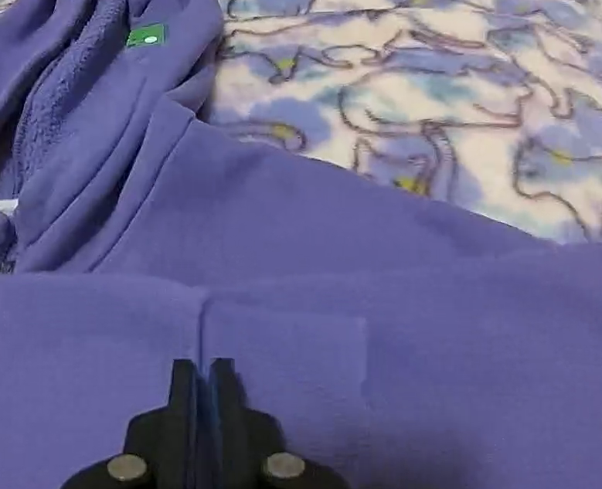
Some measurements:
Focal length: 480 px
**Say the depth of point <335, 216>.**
~18 cm.

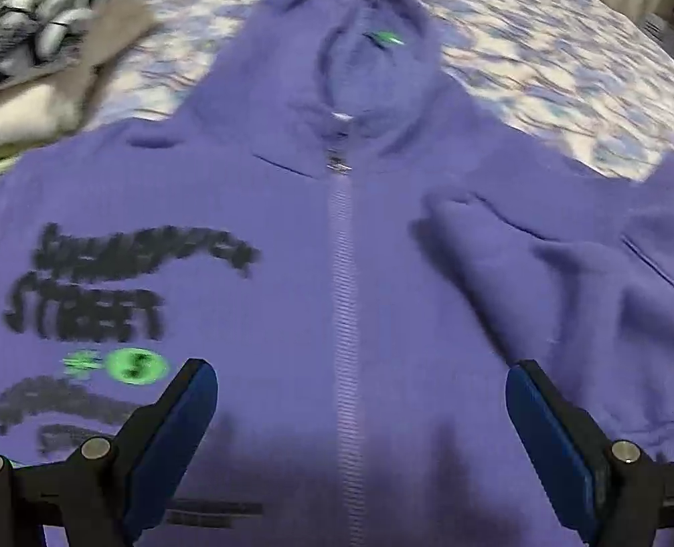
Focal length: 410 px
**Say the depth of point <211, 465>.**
~15 cm.

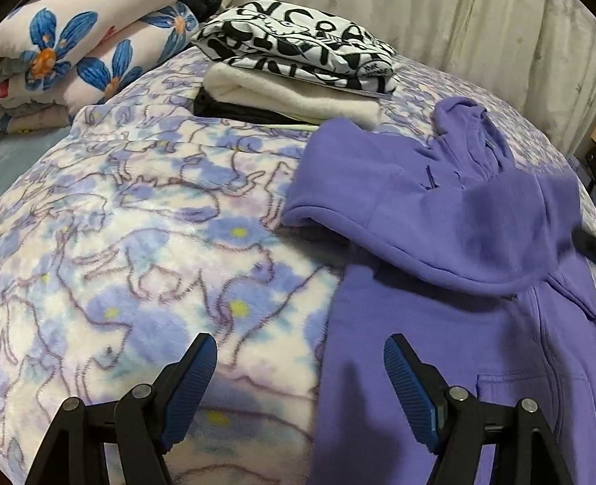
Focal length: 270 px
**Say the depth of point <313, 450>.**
~11 cm.

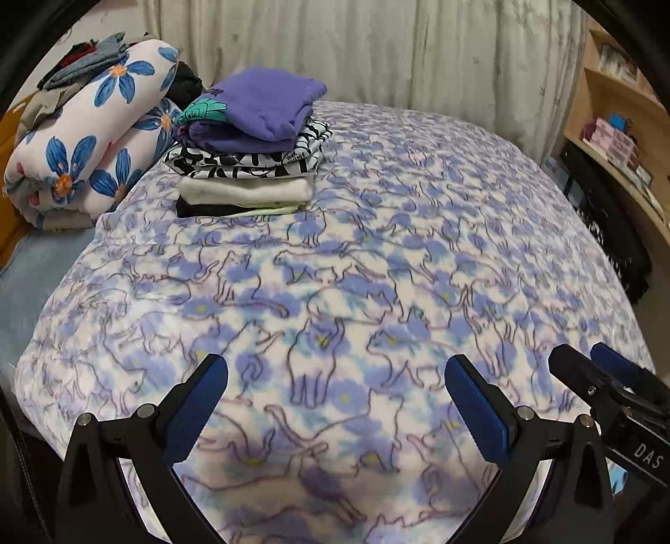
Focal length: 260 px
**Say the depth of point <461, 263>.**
~41 cm.

